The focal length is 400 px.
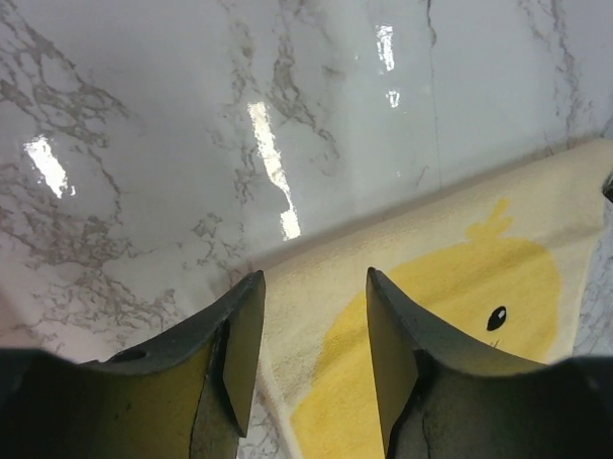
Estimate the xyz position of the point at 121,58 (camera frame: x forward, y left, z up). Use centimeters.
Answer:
(13.1, 6.1, 5.7)

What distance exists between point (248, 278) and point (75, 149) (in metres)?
0.074

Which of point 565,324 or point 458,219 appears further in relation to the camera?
point 565,324

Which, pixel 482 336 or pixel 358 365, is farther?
pixel 482 336

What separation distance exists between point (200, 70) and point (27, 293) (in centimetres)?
10.3

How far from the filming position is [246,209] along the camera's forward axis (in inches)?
6.67

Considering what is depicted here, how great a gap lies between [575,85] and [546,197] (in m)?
0.066

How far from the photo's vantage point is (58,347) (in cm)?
15.9

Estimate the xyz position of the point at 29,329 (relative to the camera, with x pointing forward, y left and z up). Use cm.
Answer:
(15.2, 10.5, -3.8)

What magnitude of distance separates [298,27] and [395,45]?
4.5 centimetres

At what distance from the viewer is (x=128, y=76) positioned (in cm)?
13.4

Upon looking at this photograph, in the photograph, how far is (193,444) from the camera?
2.74 inches

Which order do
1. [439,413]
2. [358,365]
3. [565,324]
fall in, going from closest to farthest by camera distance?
[439,413] → [358,365] → [565,324]

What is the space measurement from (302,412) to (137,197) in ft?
0.485

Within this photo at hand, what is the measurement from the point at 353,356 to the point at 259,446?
0.076m

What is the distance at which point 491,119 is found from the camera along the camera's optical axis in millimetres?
205

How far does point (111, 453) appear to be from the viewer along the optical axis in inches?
1.89

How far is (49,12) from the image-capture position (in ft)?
0.394

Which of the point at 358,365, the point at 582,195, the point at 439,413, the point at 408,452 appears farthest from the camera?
the point at 582,195

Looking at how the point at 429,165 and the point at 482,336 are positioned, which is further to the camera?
the point at 482,336

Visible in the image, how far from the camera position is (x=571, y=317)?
1.008ft

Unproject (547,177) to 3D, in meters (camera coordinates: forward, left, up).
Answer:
(0.237, -0.148, 0.032)

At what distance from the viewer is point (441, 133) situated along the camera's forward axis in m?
0.196
